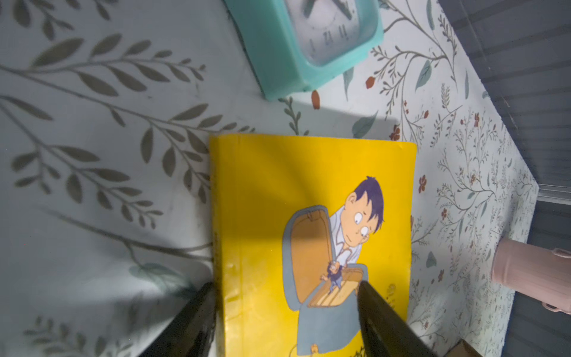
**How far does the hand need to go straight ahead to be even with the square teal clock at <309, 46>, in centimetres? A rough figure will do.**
3

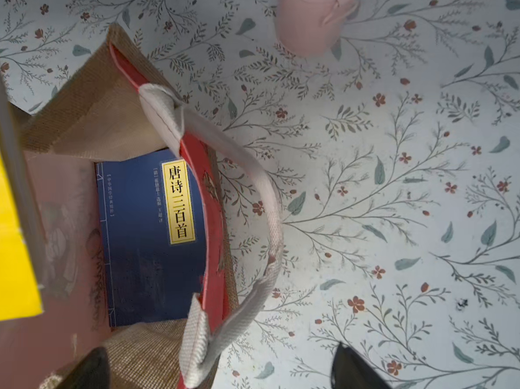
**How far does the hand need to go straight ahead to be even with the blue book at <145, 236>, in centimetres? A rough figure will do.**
24

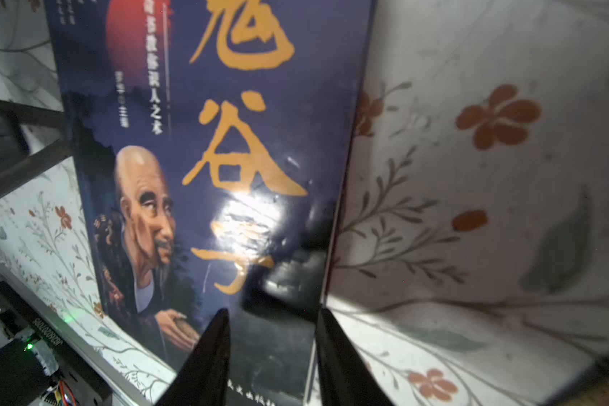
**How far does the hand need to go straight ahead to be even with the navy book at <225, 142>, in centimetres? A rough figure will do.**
2

